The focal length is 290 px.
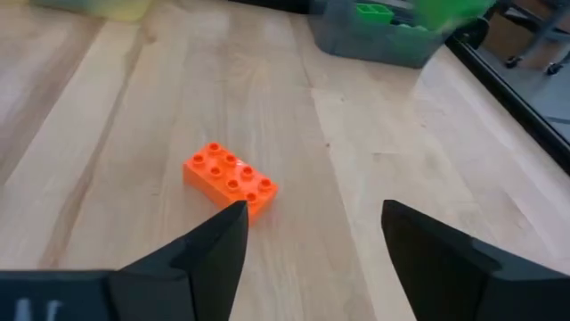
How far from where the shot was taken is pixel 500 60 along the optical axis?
9.223 feet

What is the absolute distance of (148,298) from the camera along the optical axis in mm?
45

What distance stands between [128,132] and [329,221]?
173mm

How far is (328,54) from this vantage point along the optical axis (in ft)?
1.284

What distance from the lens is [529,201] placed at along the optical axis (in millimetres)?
285

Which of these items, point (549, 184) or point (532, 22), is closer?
point (549, 184)

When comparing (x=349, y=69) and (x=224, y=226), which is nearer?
(x=224, y=226)

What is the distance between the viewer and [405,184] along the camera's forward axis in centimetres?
26.2

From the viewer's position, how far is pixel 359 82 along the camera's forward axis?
1.188ft

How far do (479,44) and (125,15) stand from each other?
23.27 inches

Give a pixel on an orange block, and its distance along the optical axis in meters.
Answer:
(230, 181), 0.194 meters

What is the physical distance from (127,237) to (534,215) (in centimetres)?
35.0

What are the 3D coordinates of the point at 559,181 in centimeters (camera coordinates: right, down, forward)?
(30.7, 2.0, 31.9)

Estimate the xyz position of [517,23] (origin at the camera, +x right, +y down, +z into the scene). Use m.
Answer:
(2.180, -1.313, 2.683)

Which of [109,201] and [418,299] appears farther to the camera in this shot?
[109,201]

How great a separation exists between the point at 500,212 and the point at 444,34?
0.253m

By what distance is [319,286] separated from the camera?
0.602ft

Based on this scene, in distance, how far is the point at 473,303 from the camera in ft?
0.199
